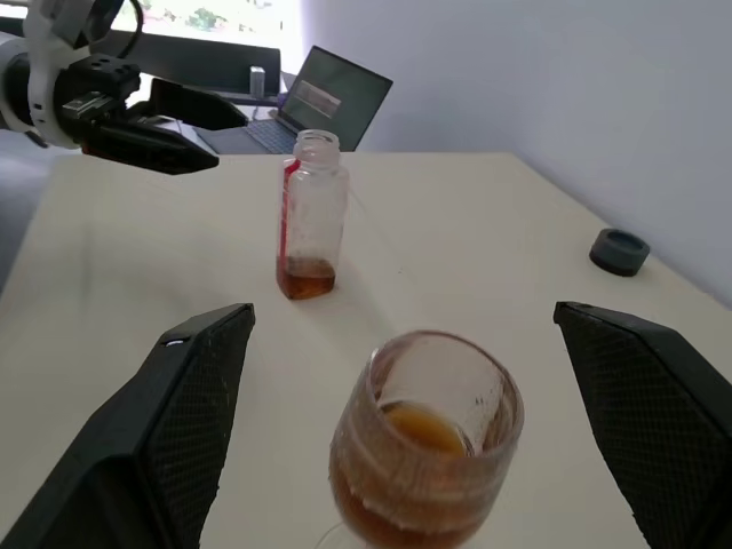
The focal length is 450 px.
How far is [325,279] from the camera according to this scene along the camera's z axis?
1.447 feet

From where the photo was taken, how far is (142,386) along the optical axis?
0.07 m

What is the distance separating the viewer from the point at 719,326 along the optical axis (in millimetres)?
516

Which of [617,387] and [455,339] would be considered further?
[455,339]

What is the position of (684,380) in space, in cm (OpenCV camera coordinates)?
(4.8, 1.5, 6.6)

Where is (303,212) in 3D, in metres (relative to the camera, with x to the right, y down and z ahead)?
(-0.048, -0.055, 0.387)

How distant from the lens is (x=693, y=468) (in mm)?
62

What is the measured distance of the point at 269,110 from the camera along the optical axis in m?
1.21

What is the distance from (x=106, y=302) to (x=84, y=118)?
0.619 feet

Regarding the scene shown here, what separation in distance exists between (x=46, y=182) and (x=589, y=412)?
0.64 meters

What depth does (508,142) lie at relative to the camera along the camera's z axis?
34.46 inches

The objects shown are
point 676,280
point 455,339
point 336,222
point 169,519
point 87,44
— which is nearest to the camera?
point 169,519

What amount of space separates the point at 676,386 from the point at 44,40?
1.124ft

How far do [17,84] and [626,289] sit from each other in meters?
0.62

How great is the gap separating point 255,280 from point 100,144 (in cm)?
20.4

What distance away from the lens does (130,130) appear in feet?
0.91

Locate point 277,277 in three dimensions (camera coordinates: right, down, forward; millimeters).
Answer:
(-82, 1, 449)

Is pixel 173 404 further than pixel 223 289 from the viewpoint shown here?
No

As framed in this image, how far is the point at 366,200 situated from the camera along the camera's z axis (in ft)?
2.05

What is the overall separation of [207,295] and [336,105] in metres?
0.74

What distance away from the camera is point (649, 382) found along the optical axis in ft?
0.23

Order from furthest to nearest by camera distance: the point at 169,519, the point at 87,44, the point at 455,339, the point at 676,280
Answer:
the point at 676,280
the point at 87,44
the point at 455,339
the point at 169,519

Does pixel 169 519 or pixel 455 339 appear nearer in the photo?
pixel 169 519
